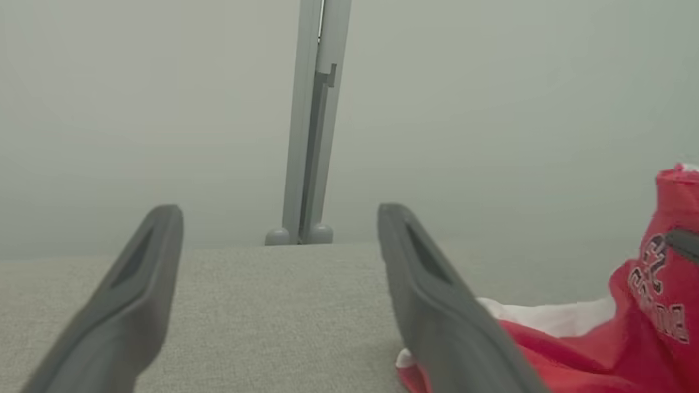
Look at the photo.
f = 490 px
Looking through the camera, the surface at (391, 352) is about 343 millimetres away.
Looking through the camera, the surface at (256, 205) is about 729 millimetres away.
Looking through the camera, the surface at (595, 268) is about 523 millimetres away.
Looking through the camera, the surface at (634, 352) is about 315 millimetres away.
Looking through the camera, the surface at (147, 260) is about 85 millimetres away.
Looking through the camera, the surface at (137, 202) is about 655 millimetres away.
